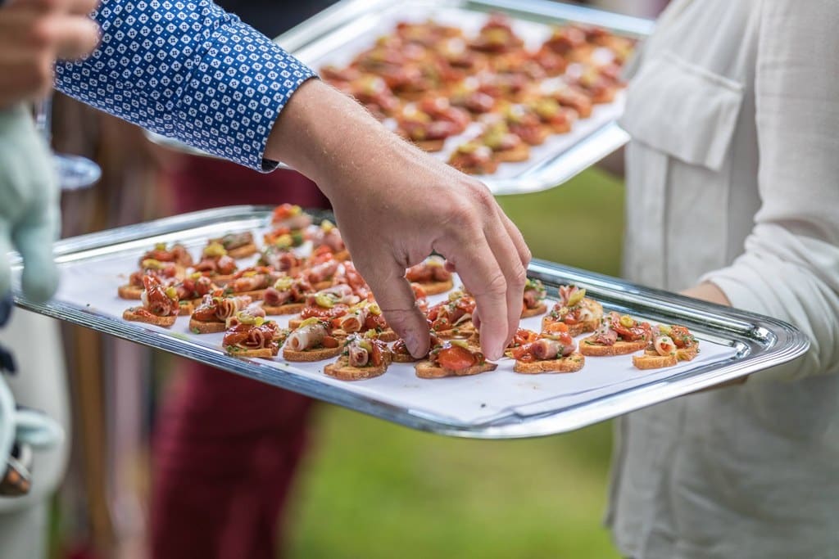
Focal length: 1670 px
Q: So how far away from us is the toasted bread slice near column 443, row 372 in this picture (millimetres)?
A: 1103 mm.
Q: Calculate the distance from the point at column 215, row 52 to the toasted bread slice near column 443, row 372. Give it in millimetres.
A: 263 mm.
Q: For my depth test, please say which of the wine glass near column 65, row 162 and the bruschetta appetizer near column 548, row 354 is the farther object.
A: The wine glass.
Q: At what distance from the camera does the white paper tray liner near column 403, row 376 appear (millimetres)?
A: 1111 mm.
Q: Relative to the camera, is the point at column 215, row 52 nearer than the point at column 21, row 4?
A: No.
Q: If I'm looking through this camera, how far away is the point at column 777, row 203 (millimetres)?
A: 1181 mm.
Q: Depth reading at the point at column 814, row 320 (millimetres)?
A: 1186 mm.
